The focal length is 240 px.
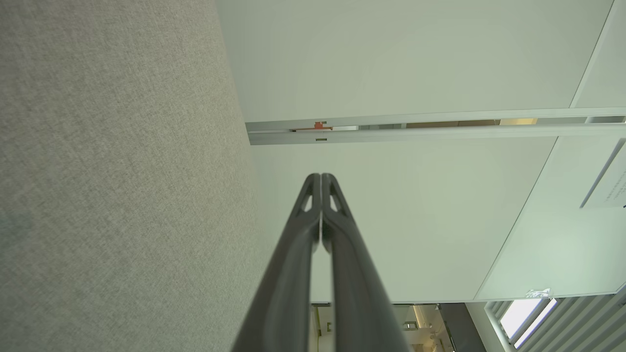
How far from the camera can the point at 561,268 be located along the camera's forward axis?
101.2 centimetres

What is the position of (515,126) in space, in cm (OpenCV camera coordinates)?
(61.1, -12.3, 70.4)

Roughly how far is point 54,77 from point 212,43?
21.1cm

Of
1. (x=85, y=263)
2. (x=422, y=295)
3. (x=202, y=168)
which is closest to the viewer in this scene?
(x=85, y=263)

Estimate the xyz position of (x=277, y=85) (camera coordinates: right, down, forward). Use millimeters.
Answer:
(-102, -236, 685)

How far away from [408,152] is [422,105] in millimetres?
156

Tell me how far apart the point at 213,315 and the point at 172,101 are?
24.3 centimetres

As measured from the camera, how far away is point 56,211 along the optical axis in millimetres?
125

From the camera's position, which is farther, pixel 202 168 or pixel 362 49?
pixel 362 49

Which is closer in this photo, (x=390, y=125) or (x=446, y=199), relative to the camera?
(x=390, y=125)

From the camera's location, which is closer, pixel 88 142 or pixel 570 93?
pixel 88 142

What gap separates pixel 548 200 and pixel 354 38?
946mm

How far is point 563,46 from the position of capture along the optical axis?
57.3 cm

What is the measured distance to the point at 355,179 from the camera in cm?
83.3

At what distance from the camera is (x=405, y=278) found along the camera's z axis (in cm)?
107.4

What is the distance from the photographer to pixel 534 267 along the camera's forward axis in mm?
1017

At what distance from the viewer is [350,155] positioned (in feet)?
2.582

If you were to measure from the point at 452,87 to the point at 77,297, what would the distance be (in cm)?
79.9

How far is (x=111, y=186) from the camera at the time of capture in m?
0.157

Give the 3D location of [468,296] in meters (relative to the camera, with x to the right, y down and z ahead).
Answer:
(0.753, 0.622, 1.126)

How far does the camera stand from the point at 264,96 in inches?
27.69

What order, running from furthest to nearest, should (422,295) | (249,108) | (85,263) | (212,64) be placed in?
(422,295) > (249,108) > (212,64) > (85,263)

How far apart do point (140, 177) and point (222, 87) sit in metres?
0.188
